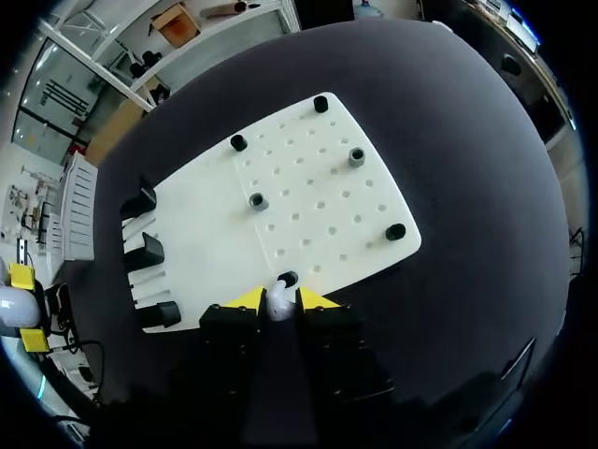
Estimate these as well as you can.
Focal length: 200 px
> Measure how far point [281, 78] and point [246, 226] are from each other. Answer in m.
Roughly 0.174 metres
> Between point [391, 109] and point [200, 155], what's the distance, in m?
Roughly 0.197 metres
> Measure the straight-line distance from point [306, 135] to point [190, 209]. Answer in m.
Roughly 0.127 metres
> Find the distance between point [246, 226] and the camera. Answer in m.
Roughly 0.155 metres
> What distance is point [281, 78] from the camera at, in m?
Roughly 0.188 metres
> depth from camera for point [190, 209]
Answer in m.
Roughly 0.173 metres
